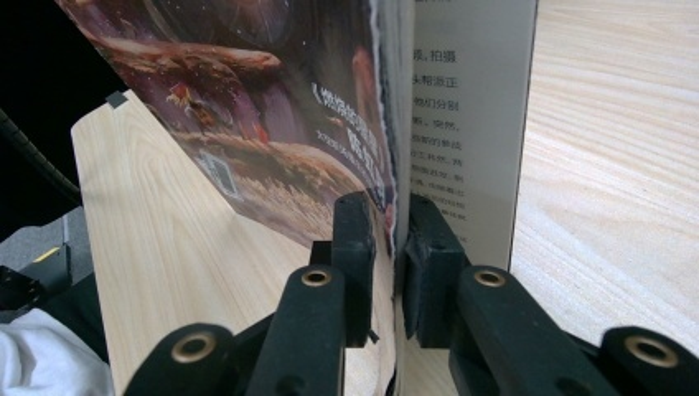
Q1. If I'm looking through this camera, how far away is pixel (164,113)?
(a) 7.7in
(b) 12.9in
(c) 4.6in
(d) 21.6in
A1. a

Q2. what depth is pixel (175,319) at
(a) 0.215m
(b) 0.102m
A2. a

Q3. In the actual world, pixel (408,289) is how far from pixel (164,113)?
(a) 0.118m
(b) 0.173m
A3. b

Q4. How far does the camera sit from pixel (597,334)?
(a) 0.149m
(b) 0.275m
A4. a

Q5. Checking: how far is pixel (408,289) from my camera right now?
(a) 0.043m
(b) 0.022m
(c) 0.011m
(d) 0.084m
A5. d

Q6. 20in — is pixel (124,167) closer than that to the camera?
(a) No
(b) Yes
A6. b

